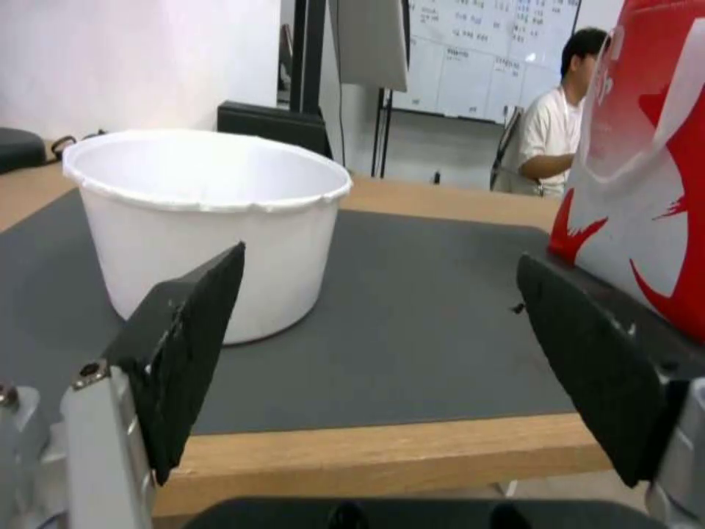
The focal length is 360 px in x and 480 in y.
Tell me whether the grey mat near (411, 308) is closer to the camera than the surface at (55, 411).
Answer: No
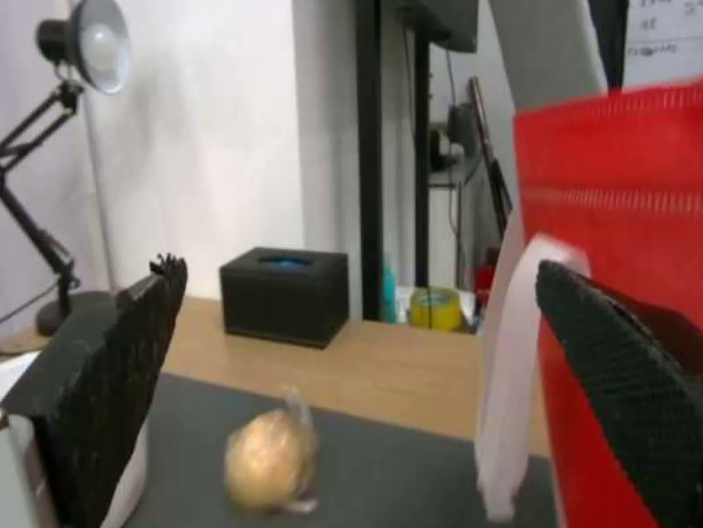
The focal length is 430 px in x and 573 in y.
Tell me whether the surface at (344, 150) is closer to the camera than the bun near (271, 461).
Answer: No
